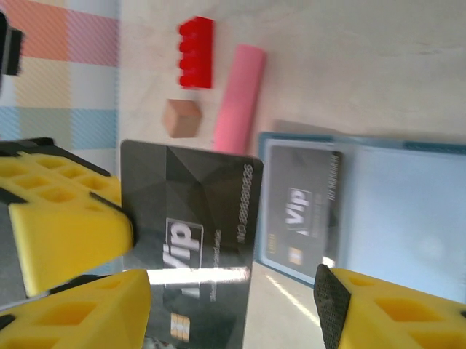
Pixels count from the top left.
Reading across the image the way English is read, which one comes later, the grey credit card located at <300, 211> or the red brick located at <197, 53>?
the grey credit card

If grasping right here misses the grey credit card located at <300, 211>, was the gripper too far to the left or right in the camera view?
left

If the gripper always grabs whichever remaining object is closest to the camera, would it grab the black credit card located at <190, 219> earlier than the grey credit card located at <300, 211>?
yes

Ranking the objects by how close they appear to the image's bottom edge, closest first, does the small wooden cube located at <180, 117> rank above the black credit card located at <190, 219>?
no

